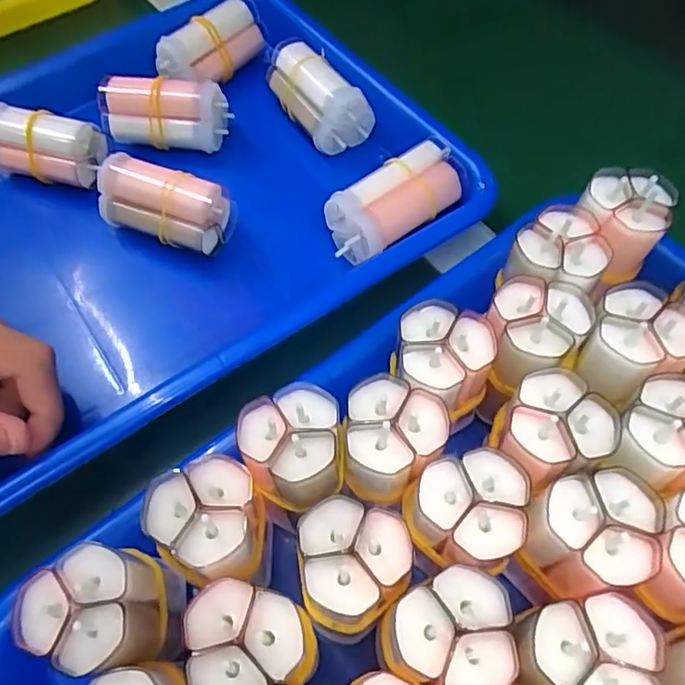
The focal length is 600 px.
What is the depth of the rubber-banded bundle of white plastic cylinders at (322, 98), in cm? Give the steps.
Endpoints: (277, 47), (359, 145)
Physical size ≈ 7.3 cm
Apparent size = √((359 − 277)² + (145 − 47)²) = 128 px
Depth = focal length × physical size ÷ apparent size = 600 × 7.3 ÷ 128 = 34.2 cm
